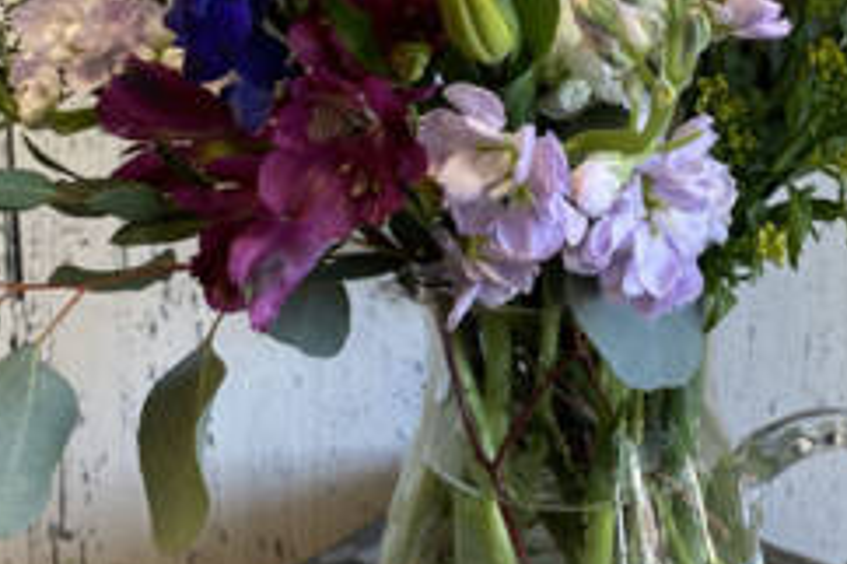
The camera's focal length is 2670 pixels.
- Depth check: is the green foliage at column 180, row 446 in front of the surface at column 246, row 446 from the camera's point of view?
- yes
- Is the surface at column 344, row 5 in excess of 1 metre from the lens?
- no
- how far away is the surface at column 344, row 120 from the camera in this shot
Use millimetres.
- Close to 796 millimetres.
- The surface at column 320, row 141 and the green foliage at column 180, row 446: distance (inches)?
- It comes to 4.3 inches.
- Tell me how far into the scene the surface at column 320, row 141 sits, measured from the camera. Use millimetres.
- Maybe 794 millimetres.
